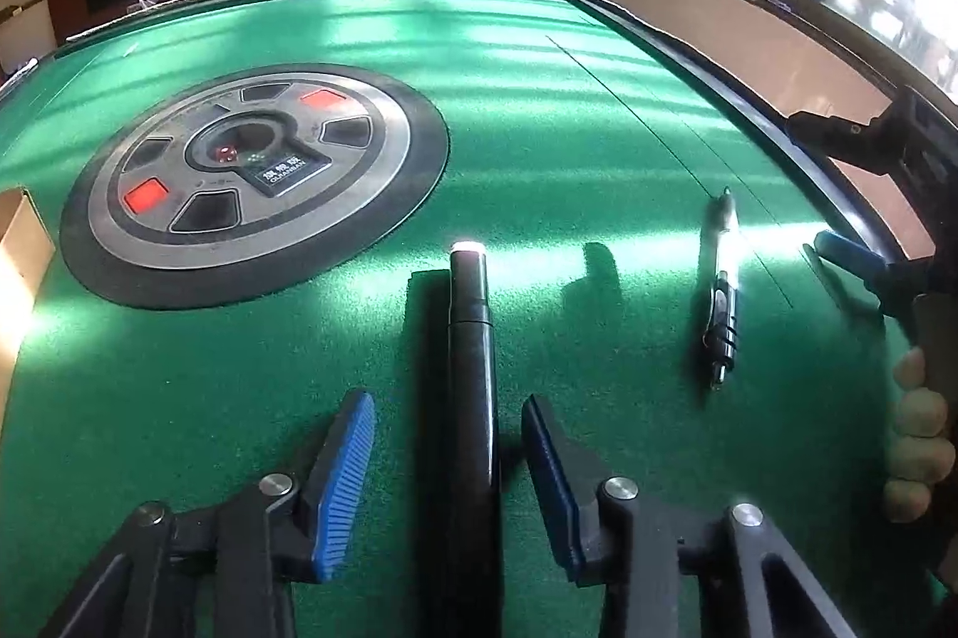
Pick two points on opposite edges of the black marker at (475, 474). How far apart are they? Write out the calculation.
True span ≈ 1.4 cm
Edges: (448, 474), (500, 474)
Span in pixels = 500 - 448 = 52 px
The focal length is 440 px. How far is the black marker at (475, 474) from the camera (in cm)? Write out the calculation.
Depth = focal length · true span / span in pixels = 440 · 1.4 / 52 = 11.8 cm
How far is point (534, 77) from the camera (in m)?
0.30
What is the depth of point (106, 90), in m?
0.28
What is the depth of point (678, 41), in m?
0.42
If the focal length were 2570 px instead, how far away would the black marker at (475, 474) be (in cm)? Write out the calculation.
Depth = focal length · true span / span in pixels = 2570 · 1.4 / 52 = 69.2 cm
